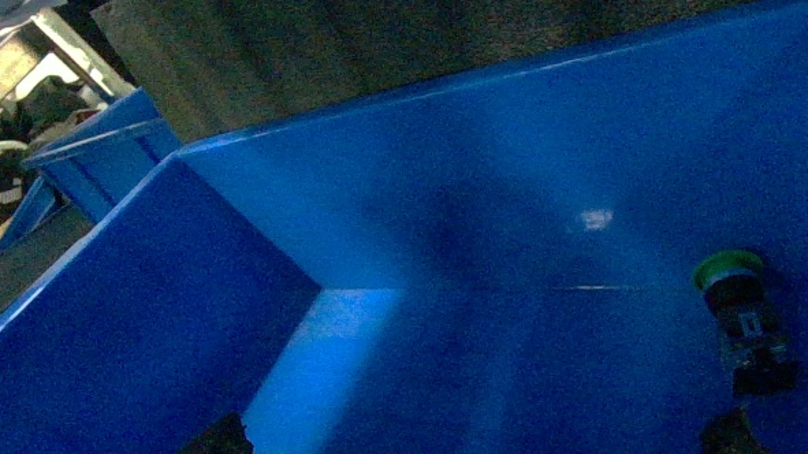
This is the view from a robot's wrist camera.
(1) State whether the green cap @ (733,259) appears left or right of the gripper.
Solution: That's right.
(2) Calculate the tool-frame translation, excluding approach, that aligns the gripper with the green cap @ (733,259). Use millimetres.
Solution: Move 163 mm to the right and 57 mm down.
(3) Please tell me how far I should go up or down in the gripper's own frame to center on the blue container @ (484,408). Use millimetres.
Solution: Shift 165 mm down.
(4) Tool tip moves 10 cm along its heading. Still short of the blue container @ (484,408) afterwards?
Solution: yes
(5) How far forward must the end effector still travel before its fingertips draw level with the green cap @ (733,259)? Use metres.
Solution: The green cap @ (733,259) is 0.202 m ahead.
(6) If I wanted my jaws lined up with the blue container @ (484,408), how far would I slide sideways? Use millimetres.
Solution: About 30 mm to the right.
